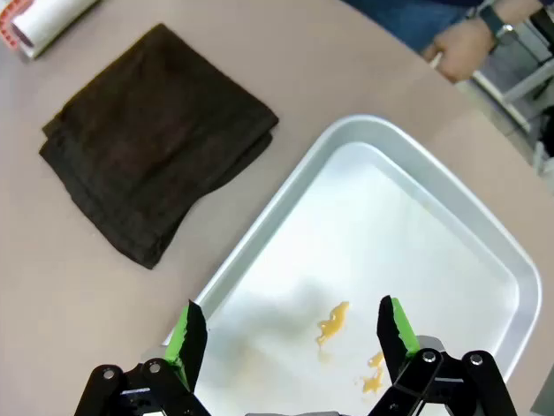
Question: At what distance from the camera does the spot at (273,357) appear (inches)? Return JSON.
Answer: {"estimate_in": 9.3}

Question: Work out how far the silver tray at (261,234) is from the camera's viewpoint. Use inches. Return JSON.
Answer: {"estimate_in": 9.3}

Question: Has the spot at (490,14) got more than 8 inches of space between it and the camera? Return JSON.
Answer: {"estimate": true}

Question: What distance separates the spot at (87,56) from the camera (inches)? Return JSON.
Answer: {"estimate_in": 10.4}

Question: Would the spot at (43,255) be more than 4 inches from the camera in this shot? Return JSON.
Answer: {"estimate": true}

